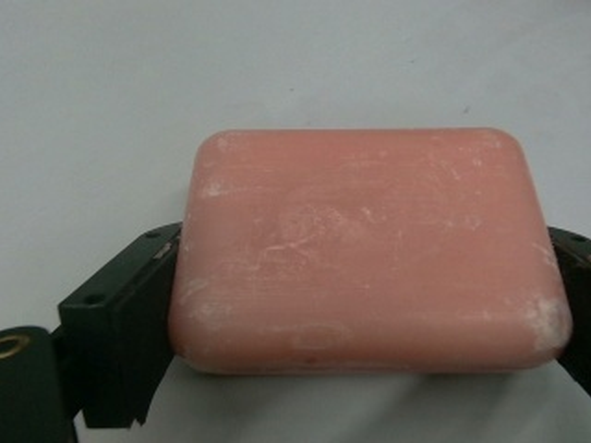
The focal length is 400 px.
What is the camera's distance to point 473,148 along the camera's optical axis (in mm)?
81

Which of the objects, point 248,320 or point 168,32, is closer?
point 248,320

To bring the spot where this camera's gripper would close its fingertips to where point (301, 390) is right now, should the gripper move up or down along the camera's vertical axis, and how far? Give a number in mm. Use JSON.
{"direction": "down", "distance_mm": 32}

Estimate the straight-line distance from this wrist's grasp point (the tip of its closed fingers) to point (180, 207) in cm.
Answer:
5.0

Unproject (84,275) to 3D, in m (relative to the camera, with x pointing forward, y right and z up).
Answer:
(0.109, -0.056, -0.014)

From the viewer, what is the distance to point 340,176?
80 mm

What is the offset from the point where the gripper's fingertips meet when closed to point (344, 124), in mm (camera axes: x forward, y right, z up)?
(15, 0, 39)

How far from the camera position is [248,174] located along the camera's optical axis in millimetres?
81

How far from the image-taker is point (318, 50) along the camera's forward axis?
5.64 inches

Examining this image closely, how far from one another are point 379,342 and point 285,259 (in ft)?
0.070

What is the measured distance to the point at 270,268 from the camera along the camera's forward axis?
0.071m

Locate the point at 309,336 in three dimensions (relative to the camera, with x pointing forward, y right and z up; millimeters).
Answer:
(66, 2, -19)

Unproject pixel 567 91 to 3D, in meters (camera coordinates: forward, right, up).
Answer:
(0.131, 0.093, 0.045)

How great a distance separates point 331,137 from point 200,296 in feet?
0.137

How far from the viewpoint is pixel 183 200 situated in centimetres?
11.8

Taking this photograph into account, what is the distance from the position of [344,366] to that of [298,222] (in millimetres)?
27

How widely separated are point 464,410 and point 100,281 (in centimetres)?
8.2

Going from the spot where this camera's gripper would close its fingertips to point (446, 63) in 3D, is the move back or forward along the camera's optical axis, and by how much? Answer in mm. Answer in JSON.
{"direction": "forward", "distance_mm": 26}

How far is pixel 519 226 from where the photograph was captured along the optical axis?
2.84 inches

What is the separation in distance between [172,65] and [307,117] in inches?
2.07

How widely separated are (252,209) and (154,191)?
54 millimetres

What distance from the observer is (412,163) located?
8.0cm

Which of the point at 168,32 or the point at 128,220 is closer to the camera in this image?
the point at 128,220

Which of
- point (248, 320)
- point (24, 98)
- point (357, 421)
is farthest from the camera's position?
point (24, 98)

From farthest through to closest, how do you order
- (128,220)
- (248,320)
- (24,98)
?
1. (24,98)
2. (128,220)
3. (248,320)

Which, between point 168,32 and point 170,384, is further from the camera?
point 168,32

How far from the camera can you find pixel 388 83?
135 mm
